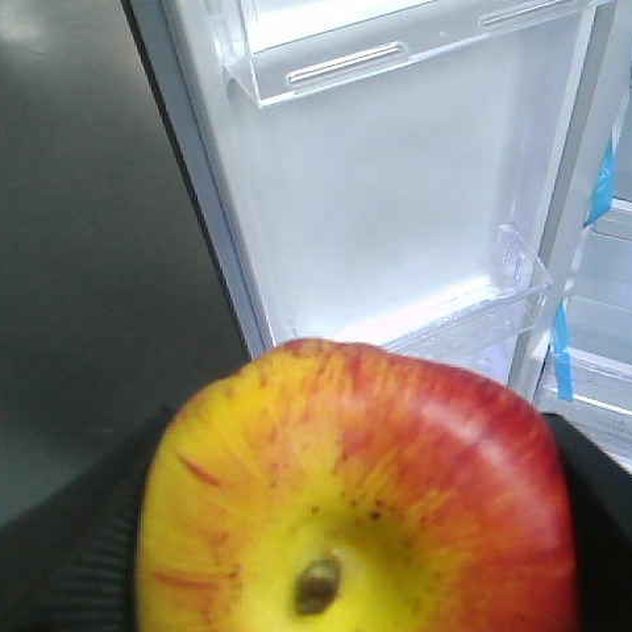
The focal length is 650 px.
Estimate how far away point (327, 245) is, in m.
0.621
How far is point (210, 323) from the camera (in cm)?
165.8
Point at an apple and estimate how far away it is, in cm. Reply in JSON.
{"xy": [341, 487], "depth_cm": 8.9}
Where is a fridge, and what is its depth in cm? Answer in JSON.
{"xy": [528, 194], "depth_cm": 66.9}
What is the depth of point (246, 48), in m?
0.419
